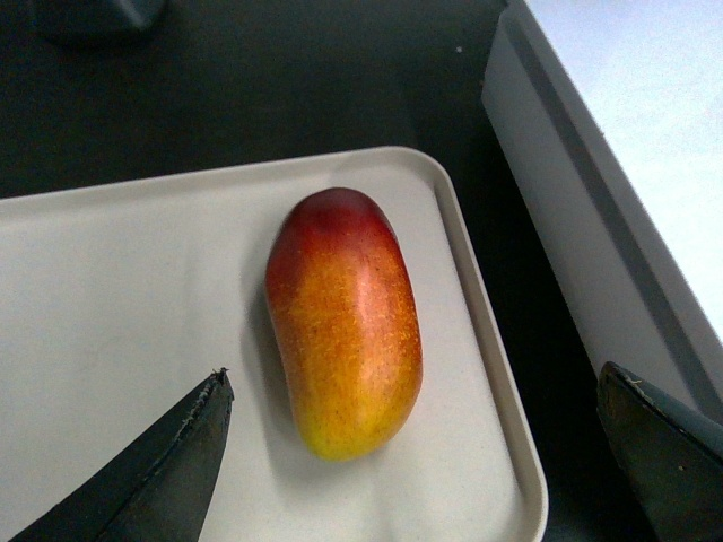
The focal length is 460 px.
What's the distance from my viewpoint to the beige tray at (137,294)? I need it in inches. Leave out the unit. 9.2
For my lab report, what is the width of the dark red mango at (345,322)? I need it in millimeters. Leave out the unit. 55
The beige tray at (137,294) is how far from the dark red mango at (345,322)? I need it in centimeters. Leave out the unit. 13.0
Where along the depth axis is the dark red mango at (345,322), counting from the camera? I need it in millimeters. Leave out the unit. 165
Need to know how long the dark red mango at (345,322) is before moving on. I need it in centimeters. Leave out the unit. 10.7
